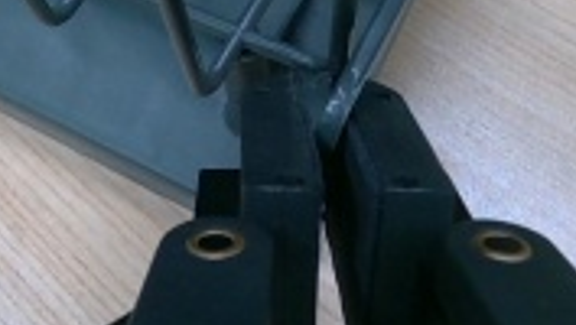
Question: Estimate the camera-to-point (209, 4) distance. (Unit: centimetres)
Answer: 13.5 cm.

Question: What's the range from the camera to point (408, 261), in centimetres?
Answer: 7.8 cm.

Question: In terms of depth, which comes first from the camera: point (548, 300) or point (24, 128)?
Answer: Point (548, 300).

